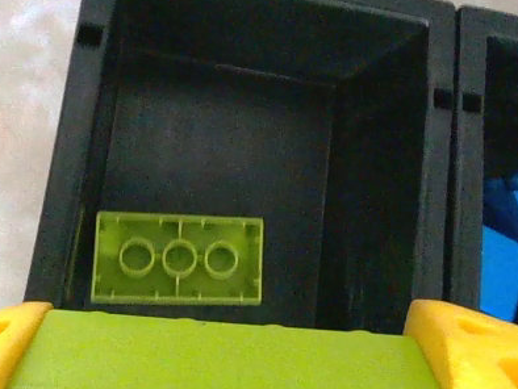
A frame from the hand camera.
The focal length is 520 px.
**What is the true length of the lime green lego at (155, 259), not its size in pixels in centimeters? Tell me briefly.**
Estimated 6.2 centimetres.

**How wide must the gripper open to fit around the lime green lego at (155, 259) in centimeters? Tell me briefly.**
3.3 centimetres or so.

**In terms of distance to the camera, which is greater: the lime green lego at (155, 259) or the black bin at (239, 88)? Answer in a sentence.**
The black bin is farther.

